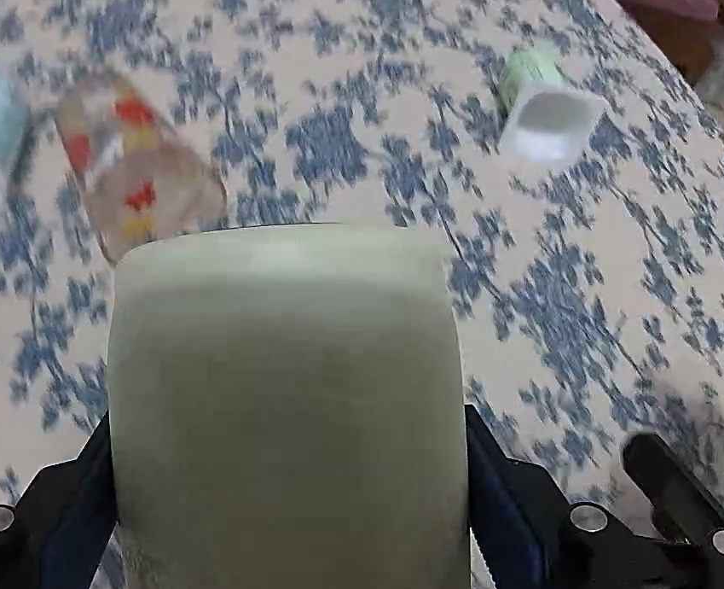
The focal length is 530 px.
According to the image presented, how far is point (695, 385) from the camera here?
0.285 m

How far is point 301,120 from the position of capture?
31.8 cm

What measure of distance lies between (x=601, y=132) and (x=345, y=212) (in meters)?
0.233

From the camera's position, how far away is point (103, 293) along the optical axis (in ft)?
0.797

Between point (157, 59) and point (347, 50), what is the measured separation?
14.0 cm

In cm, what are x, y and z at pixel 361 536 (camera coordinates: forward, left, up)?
(8.7, -0.1, -4.3)

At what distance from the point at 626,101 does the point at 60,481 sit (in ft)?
1.594

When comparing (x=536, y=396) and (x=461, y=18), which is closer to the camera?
(x=536, y=396)

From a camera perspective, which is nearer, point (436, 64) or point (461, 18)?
point (436, 64)

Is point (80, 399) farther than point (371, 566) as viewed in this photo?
Yes

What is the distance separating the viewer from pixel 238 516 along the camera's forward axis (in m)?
0.084

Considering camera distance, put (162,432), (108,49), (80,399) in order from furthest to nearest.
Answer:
(108,49) > (80,399) > (162,432)

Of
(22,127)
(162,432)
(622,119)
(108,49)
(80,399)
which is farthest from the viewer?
(622,119)

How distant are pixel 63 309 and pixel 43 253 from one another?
0.039 metres

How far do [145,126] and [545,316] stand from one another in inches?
9.18

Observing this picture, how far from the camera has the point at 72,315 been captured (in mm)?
233

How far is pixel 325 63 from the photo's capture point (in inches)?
13.75

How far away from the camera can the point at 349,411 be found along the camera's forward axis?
3.52 inches

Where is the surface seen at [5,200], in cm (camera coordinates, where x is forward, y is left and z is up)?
(24.7, 20.3, 5.4)

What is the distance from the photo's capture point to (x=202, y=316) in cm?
8.9

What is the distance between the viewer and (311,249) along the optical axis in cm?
9.5

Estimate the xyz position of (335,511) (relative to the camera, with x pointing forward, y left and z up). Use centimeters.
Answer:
(8.6, 0.4, -3.8)

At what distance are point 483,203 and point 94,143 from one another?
22.3 centimetres
